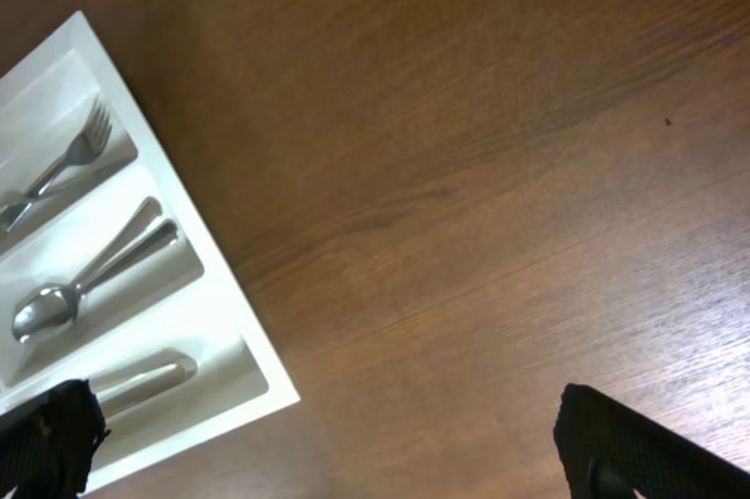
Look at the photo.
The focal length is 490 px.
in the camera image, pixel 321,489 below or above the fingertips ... Below
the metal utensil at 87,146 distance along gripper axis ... 33.9 centimetres
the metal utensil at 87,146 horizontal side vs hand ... Left
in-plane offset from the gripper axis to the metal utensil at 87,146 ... 20.9 centimetres left / 3.8 centimetres down
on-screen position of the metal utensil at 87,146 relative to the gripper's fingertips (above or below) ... Above
